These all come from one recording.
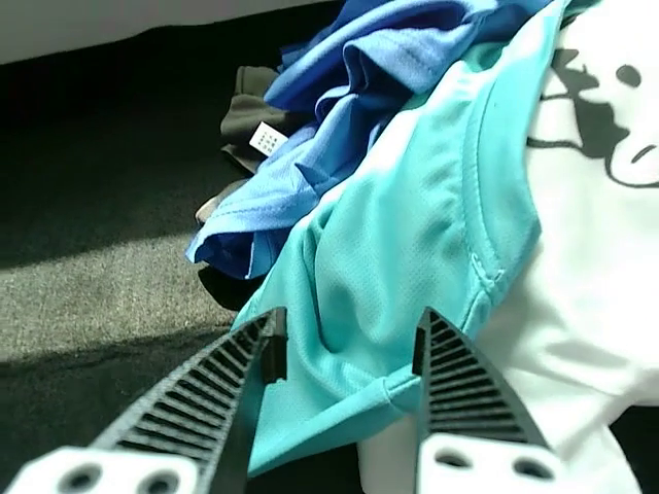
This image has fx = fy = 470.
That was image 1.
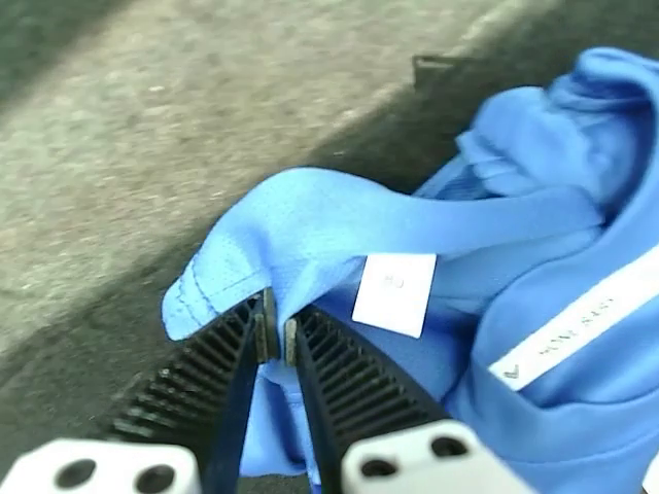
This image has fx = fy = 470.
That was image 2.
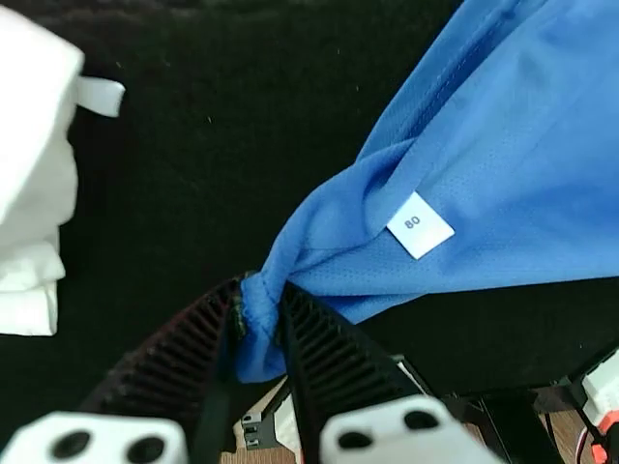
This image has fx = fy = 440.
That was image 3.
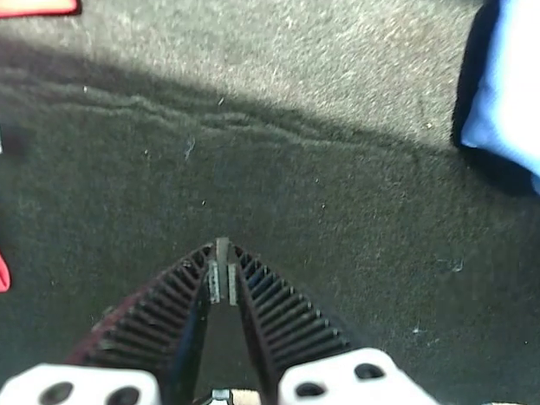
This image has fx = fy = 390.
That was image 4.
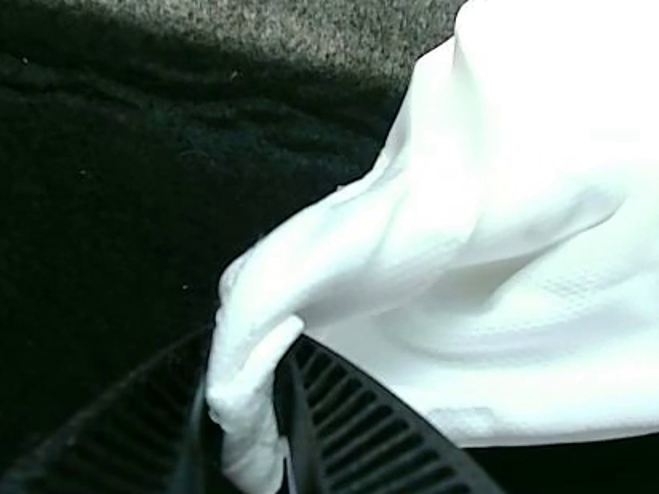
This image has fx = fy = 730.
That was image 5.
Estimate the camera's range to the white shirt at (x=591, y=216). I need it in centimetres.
14.8cm
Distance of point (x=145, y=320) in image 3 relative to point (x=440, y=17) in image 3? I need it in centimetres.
20.1cm
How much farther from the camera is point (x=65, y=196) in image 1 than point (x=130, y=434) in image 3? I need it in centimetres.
25.5cm
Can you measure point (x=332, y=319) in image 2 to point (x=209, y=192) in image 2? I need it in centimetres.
6.5cm
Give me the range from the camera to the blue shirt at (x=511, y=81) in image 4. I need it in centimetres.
15.7cm
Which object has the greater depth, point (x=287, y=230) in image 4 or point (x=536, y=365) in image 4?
point (x=536, y=365) in image 4
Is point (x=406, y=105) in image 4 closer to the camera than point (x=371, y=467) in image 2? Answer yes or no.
no
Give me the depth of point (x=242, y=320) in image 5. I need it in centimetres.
12.4cm
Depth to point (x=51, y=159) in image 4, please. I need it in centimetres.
17.7cm
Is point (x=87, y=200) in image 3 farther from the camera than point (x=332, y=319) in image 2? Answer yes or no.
yes
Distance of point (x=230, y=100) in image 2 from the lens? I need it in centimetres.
14.2cm
